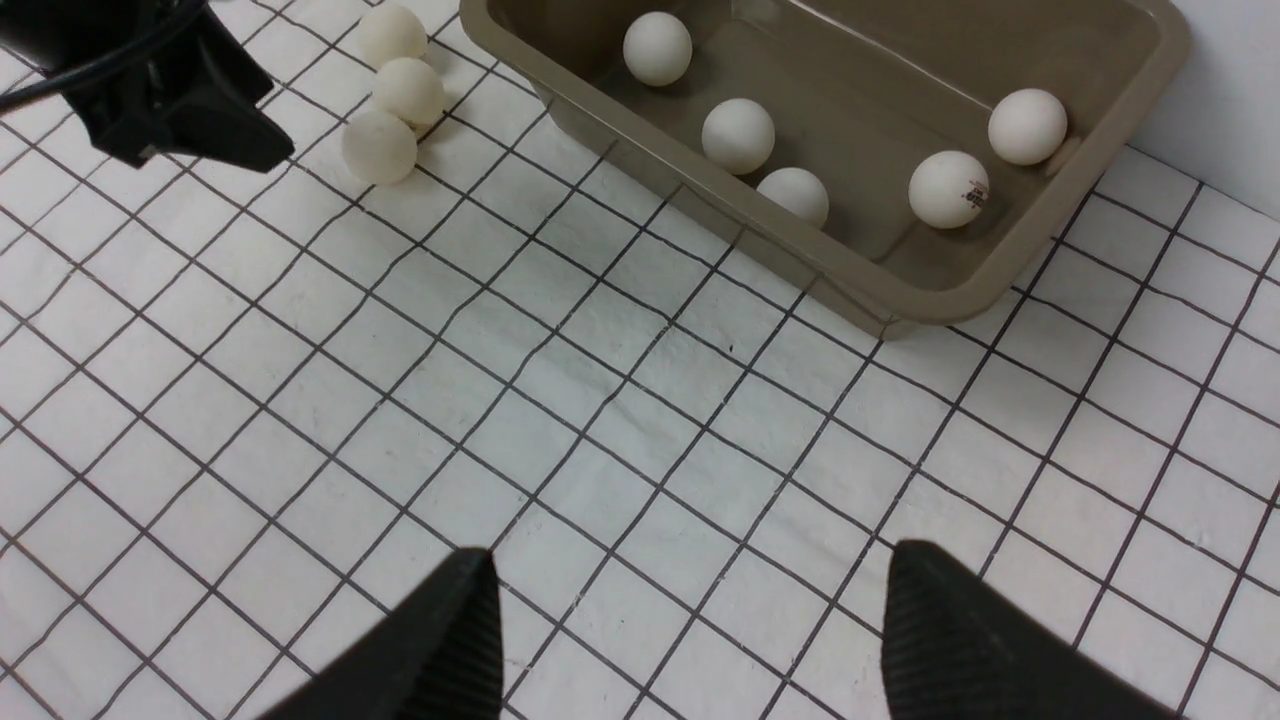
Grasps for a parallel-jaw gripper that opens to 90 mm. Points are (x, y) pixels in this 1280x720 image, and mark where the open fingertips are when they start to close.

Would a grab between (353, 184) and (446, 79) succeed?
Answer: Yes

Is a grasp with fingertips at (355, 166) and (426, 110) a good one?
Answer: No

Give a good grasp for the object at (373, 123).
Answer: [[335, 169], [453, 86]]

